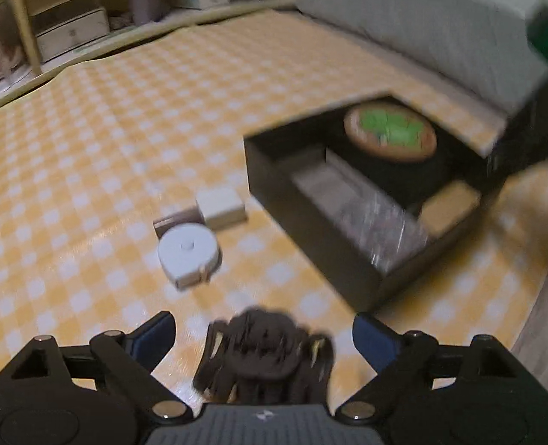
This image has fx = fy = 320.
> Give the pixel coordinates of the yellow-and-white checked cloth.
(93,144)
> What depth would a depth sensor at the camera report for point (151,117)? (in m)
The camera is 0.404 m from point (151,117).
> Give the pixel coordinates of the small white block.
(222,208)
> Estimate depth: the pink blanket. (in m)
This image doesn't seem to have a pink blanket in it.
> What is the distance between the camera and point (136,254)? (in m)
0.273 m or so.
